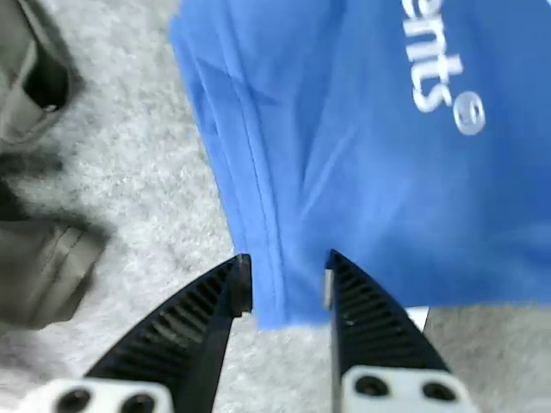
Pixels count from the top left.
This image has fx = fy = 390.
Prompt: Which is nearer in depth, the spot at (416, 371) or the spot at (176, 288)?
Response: The spot at (416, 371), by the look of it.

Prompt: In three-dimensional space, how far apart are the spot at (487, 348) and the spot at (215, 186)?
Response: The distance is about 16.2 cm.

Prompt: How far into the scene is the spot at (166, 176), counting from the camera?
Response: It's about 16.9 cm away.

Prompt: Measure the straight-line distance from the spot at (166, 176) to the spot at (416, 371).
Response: Around 12.4 cm, point to point.

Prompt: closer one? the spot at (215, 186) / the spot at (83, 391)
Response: The spot at (83, 391) is in front.

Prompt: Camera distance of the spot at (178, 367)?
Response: Around 8.2 cm.

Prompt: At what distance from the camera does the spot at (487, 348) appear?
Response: Roughly 20.2 cm from the viewpoint.

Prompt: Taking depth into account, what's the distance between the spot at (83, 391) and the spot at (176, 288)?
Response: Around 11.8 cm, point to point.

